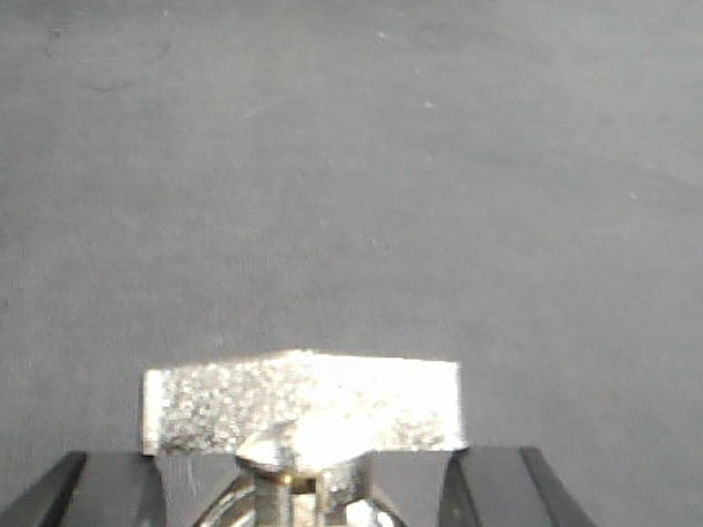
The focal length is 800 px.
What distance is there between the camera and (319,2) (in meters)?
0.787

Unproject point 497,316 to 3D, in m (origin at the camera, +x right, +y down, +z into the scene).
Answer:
(0.089, 0.033, 0.504)

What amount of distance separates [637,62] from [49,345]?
58.3 centimetres

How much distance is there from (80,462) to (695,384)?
443 millimetres

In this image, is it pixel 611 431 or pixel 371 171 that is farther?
pixel 371 171

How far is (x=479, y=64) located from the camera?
0.740 meters

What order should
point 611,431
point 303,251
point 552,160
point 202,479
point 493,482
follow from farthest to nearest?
point 552,160
point 303,251
point 611,431
point 202,479
point 493,482

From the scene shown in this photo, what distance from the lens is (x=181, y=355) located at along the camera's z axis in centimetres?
44.7

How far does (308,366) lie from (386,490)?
0.292 metres

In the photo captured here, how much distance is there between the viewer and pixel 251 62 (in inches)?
27.36

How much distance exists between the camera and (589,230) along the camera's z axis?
0.580 metres

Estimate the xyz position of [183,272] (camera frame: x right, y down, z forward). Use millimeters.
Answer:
(-105, 6, 496)

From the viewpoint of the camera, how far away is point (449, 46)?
75.5 centimetres

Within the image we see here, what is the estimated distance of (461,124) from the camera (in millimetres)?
664

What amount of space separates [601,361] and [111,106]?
0.405 metres

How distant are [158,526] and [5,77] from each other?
619 millimetres

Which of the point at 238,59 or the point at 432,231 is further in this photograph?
the point at 238,59

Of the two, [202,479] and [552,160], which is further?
[552,160]

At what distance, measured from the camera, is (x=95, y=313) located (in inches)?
18.12

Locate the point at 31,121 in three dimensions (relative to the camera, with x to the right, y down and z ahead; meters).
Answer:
(-0.243, -0.109, 0.600)

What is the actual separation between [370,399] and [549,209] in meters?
0.498

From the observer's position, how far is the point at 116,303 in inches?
18.45

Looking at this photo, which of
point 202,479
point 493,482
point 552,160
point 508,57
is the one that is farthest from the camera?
point 508,57
